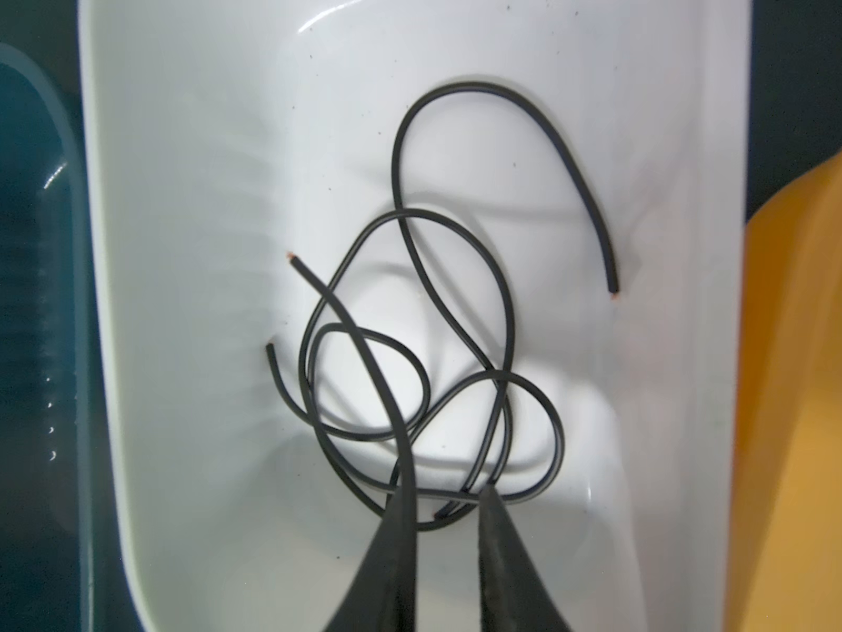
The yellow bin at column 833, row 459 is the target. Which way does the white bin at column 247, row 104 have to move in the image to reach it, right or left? right
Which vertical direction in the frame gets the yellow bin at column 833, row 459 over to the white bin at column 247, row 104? up
